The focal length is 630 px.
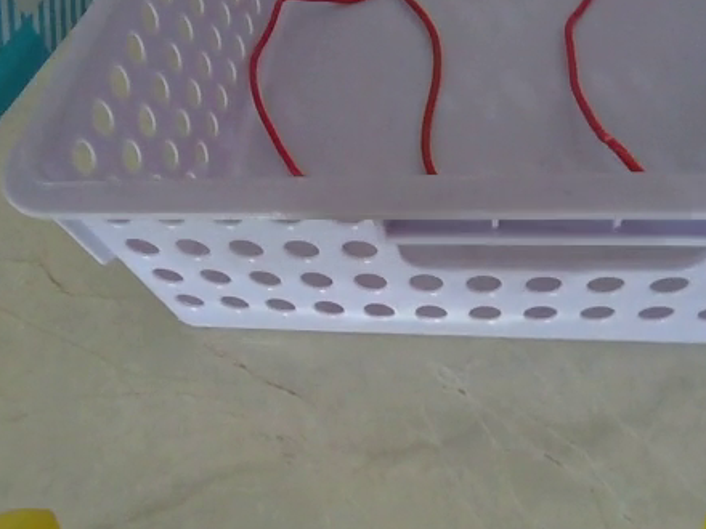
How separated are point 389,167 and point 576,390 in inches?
4.18

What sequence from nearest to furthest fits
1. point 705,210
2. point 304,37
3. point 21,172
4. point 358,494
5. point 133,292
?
point 705,210 → point 21,172 → point 358,494 → point 133,292 → point 304,37

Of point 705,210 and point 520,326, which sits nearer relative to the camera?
point 705,210

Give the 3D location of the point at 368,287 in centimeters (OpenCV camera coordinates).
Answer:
(0.4, 0.6, 16.5)

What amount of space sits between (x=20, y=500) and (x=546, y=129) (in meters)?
0.217

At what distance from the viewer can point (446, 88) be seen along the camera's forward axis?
25.4 cm

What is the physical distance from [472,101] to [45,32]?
0.288m

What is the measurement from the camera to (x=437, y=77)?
257 millimetres

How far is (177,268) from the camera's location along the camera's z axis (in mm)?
172

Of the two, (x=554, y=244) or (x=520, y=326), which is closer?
(x=554, y=244)

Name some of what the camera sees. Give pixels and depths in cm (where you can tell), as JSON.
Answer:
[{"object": "lilac basket", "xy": [512, 284], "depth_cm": 15.5}, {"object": "red cable", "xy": [435, 95]}]

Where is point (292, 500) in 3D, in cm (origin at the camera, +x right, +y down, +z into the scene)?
(-1.7, 6.8, 17.6)

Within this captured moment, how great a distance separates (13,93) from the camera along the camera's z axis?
15.00 inches

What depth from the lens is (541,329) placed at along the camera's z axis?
0.177 metres

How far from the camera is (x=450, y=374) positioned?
0.189 metres

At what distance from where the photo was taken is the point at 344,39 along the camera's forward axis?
28.3cm

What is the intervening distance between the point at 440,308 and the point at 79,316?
13.6cm

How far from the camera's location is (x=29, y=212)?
0.474ft
